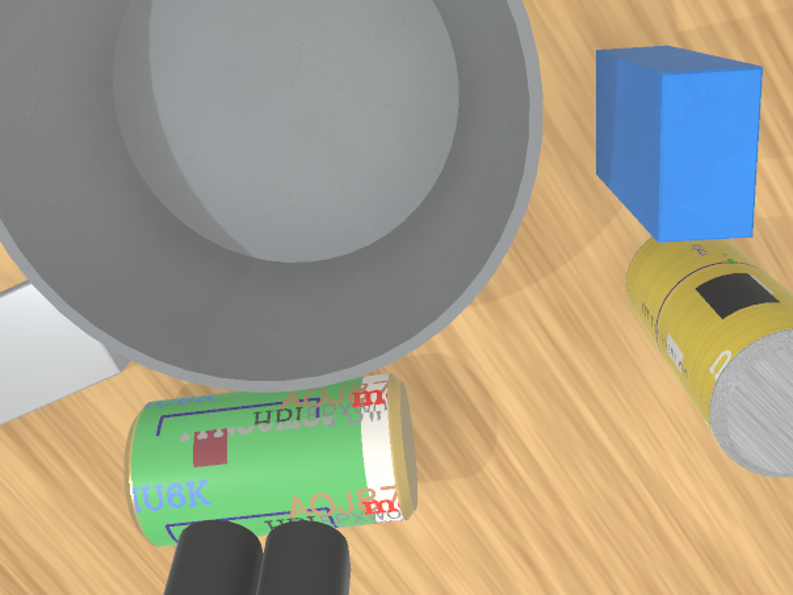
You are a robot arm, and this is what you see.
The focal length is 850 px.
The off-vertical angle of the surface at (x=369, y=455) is 66 degrees.
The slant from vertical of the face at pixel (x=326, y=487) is 86 degrees.
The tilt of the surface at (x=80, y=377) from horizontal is 0 degrees.
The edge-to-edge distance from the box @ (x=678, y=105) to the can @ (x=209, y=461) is 12.6 cm.
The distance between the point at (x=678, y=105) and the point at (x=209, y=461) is 23.7 cm.
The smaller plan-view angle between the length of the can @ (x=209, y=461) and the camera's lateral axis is 8 degrees.
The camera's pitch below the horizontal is 70 degrees.
